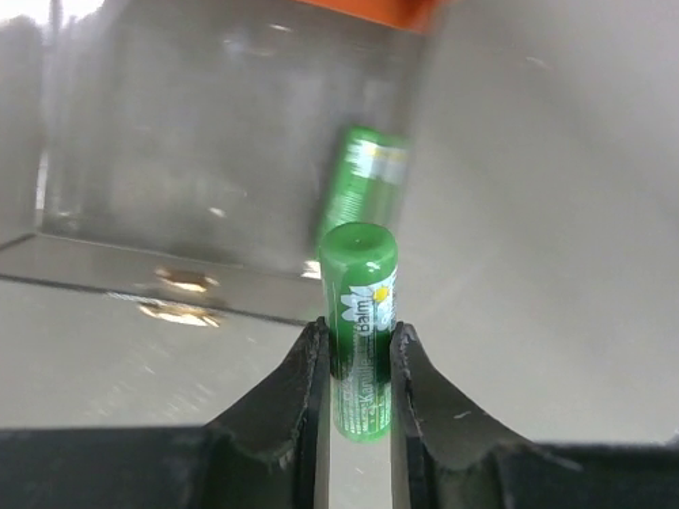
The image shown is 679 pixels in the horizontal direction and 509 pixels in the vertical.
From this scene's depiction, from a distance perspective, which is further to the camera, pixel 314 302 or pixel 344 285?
pixel 314 302

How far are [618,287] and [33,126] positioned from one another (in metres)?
0.321

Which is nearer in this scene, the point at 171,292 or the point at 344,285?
the point at 344,285

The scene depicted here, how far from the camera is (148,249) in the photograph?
270 millimetres

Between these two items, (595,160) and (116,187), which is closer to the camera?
(116,187)

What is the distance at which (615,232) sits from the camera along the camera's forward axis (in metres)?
0.296

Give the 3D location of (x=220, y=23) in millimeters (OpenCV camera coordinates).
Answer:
(-56, -109, 254)

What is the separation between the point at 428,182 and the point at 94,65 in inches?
6.74

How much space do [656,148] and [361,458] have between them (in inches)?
9.57

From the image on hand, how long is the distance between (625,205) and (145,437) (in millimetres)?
315

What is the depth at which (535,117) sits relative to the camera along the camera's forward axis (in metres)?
0.279

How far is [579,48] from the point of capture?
0.900 ft

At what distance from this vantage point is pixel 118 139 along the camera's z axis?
0.851ft

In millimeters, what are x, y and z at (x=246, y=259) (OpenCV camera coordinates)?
(-48, 3, 277)

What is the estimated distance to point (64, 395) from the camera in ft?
0.921

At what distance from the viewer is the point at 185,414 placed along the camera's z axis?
0.951ft

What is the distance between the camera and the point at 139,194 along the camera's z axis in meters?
0.265
